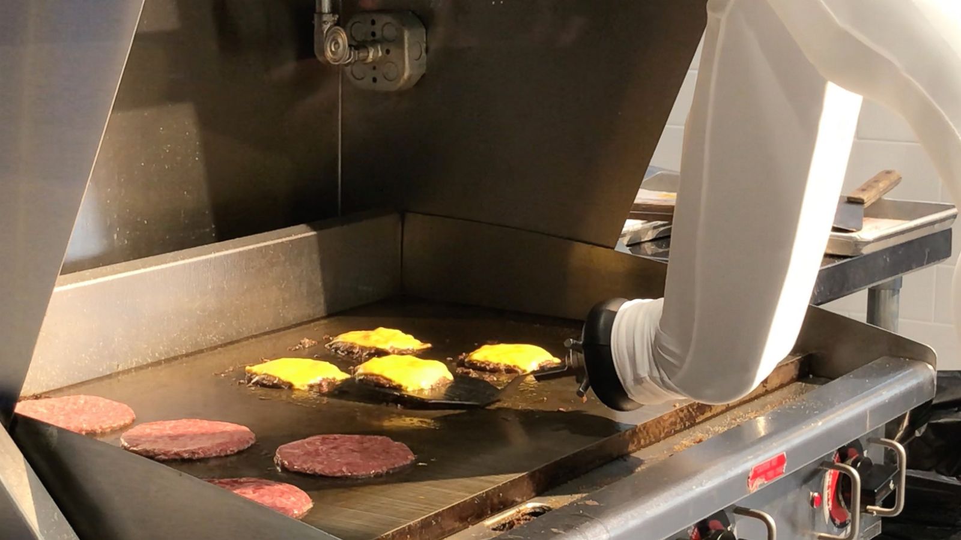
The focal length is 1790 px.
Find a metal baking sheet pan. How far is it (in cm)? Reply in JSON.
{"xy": [892, 226], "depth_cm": 271.8}
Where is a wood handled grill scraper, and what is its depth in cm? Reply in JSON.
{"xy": [863, 200], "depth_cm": 281.4}
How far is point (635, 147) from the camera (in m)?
2.49
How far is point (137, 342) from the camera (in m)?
2.33
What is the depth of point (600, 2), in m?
2.48
